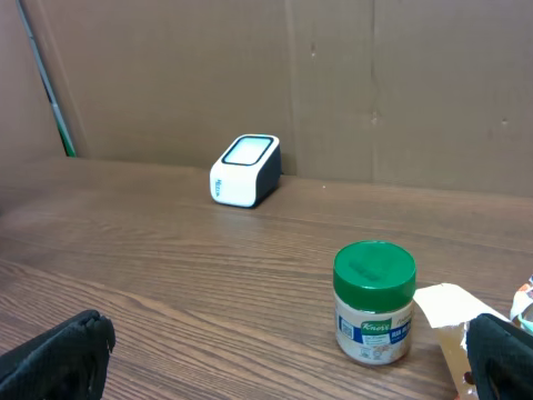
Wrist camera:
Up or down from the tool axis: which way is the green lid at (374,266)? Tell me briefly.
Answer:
You'd move down.
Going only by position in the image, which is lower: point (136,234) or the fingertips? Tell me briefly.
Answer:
The fingertips are lower in the image.
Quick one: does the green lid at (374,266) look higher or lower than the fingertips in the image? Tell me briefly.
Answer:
In the image, the green lid at (374,266) appears higher than the fingertips.
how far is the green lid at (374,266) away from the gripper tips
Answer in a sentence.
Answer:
The separation between the fingertips and the green lid at (374,266) measures 20.2 cm.
